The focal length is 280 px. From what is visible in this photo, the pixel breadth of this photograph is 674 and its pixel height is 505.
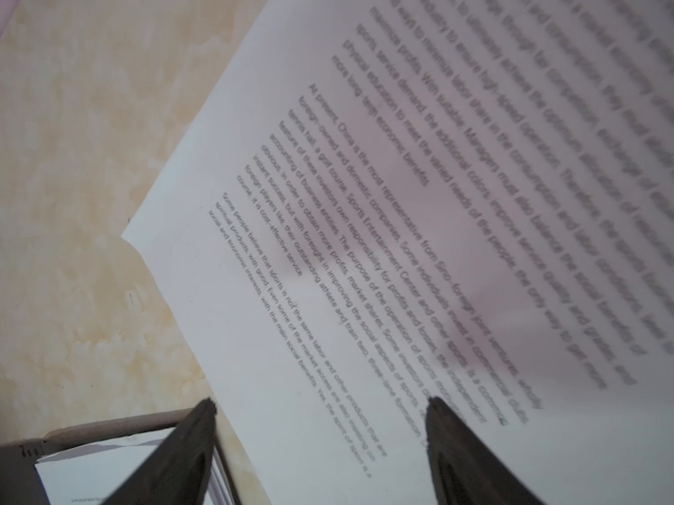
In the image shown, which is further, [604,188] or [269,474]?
[269,474]

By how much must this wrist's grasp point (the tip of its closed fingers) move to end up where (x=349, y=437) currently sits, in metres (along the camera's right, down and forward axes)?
(0.013, 0.029, 0.038)

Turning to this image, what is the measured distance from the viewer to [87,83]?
0.17 meters

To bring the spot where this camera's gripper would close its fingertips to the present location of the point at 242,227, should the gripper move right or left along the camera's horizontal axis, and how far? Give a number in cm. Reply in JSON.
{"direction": "left", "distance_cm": 4.0}

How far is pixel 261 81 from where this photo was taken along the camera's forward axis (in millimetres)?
125

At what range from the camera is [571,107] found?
8.9cm

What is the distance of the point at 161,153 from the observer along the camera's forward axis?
0.502 ft

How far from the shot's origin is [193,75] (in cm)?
13.8

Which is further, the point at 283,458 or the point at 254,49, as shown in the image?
the point at 283,458

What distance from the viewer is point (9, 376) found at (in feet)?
0.90

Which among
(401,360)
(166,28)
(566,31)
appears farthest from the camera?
(166,28)

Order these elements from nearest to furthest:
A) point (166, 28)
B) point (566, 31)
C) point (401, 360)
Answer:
point (566, 31) → point (401, 360) → point (166, 28)

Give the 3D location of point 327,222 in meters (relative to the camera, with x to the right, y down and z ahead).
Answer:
(-0.004, -0.012, 0.122)

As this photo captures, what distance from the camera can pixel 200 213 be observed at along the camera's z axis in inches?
5.80

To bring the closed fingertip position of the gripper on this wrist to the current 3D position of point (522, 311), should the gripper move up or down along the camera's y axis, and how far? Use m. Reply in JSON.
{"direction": "up", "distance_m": 0.032}

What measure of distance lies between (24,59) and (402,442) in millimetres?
338

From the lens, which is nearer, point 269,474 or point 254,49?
point 254,49

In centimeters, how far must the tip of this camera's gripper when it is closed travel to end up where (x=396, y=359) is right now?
4.1

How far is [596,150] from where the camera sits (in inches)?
3.48

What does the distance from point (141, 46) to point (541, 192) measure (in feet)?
0.66

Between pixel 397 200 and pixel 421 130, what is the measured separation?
0.080ft

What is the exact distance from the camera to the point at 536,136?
9.3 centimetres

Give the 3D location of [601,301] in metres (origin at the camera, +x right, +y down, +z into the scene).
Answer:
(0.081, 0.014, 0.092)

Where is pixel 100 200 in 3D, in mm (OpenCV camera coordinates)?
(-159, -33, 179)

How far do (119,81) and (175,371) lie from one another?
6.58 inches

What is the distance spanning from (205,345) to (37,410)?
0.26 m

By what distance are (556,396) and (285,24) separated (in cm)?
16.6
